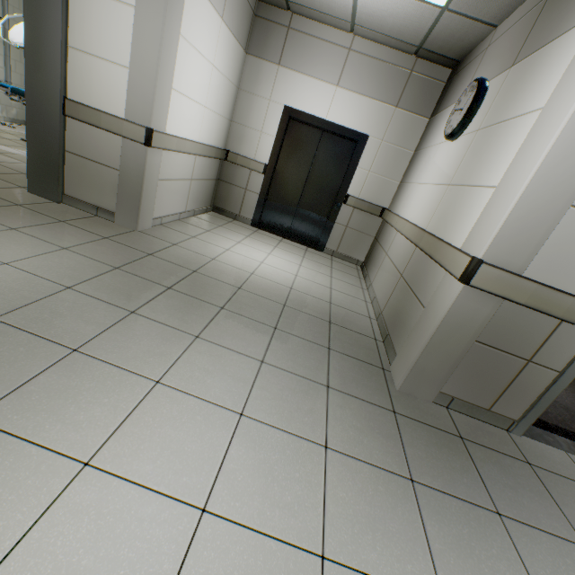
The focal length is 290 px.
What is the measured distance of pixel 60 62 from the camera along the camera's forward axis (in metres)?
2.89

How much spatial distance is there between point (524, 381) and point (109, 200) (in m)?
4.42

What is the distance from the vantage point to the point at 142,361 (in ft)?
5.58

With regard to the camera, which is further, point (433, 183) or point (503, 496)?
point (433, 183)

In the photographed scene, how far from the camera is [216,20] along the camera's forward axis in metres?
3.52

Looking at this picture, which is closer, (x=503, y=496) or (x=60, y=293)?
(x=503, y=496)

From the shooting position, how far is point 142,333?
1.91 m

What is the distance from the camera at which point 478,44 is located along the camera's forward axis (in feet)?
11.5

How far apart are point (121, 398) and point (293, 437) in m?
0.91

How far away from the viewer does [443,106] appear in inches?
159

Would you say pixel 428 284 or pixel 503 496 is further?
pixel 428 284

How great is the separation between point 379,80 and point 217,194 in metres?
3.28

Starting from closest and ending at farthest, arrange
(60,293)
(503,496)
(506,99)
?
(503,496)
(60,293)
(506,99)

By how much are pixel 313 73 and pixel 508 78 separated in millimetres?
3103

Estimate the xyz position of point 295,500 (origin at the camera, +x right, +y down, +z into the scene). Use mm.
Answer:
(34, 949, 1279)

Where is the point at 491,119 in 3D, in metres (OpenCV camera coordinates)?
(1.74, -1.43, 2.45)

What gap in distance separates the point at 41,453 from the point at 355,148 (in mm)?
5209

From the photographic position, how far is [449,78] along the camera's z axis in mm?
4254

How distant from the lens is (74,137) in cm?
321

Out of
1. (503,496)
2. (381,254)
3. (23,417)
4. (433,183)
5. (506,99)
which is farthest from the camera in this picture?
(381,254)

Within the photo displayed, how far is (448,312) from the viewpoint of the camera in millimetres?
2008

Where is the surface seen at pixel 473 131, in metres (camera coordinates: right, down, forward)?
(1.76, -1.48, 2.73)

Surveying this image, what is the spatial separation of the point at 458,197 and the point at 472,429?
6.22 ft
